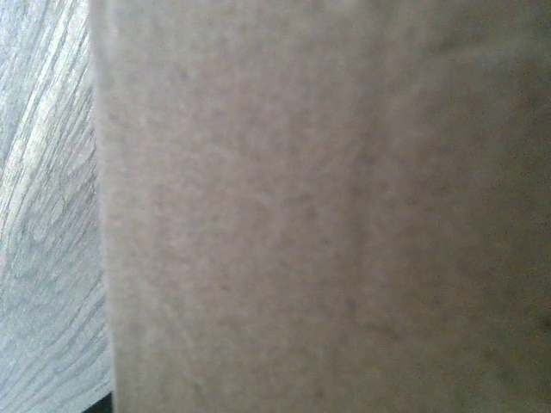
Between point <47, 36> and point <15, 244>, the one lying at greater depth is point <15, 244>.
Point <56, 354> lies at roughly 231 mm from the camera.
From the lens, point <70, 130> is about 181 mm away.
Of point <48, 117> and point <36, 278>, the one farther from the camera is point <36, 278>.
